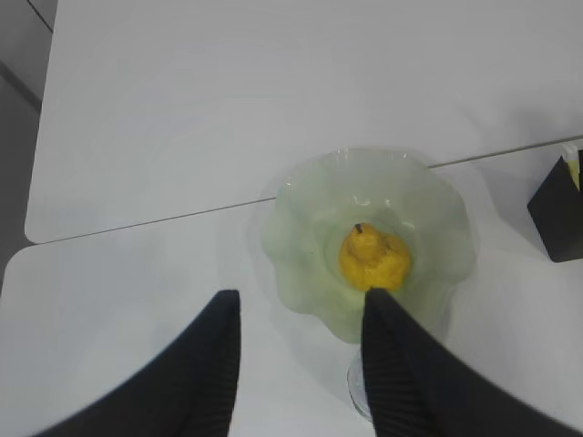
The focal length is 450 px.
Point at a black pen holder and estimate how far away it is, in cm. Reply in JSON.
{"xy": [556, 207], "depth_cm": 45.2}
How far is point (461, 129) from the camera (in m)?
0.58
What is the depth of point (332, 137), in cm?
60.3
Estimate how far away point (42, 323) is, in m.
0.53
